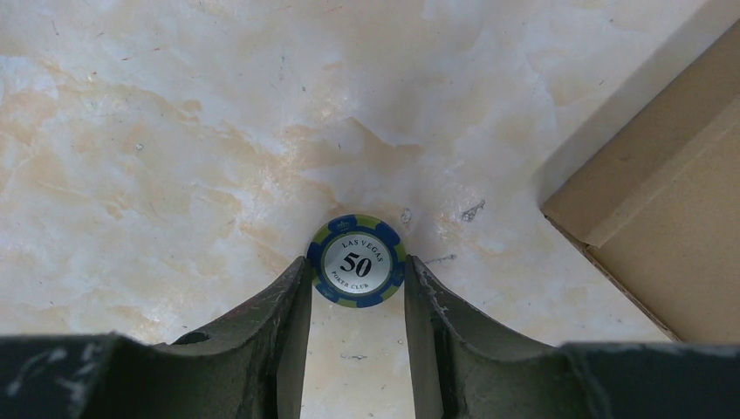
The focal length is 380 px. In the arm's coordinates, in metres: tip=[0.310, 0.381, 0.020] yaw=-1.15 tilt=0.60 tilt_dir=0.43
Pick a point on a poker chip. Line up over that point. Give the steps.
Poker chip: at (355, 248)
Where the gripper would land: (360, 263)
Offset right in the image ≈ -0.002 m
Offset up in the image ≈ 0.008 m
Image right, in the arm's axes = (cos(yaw), sin(yaw)) = (cos(-1.15), sin(-1.15)) = (0.408, -0.913)
Image up, in the arm's axes = (-sin(yaw), cos(yaw)) = (0.913, 0.408)
Move = offset right · image right + offset up · image up = -0.002 · (0.408, -0.913) + 0.008 · (0.913, 0.408) = (0.006, 0.005) m
Target = tip + move = (0.310, 0.381) + (0.006, 0.005) = (0.316, 0.386) m
Length of the move = √(0.006² + 0.005²) = 0.008 m
Lined up before the move (within 0.02 m)? 0.008 < 0.02, so yes
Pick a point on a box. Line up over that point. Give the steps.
Box: at (648, 249)
Where the gripper would land: (360, 263)
Offset right in the image ≈ 0.114 m
Offset up in the image ≈ 0.007 m
Image right, in the arm's axes = (cos(yaw), sin(yaw)) = (cos(-1.15), sin(-1.15)) = (0.408, -0.913)
Image up, in the arm's axes = (-sin(yaw), cos(yaw)) = (0.913, 0.408)
Move = offset right · image right + offset up · image up = 0.114 · (0.408, -0.913) + 0.007 · (0.913, 0.408) = (0.053, -0.101) m
Target = tip + move = (0.310, 0.381) + (0.053, -0.101) = (0.363, 0.280) m
Length of the move = √(0.053² + (-0.101)²) = 0.114 m
Lined up before the move (within 0.02 m)? 0.114 ≥ 0.02, so no
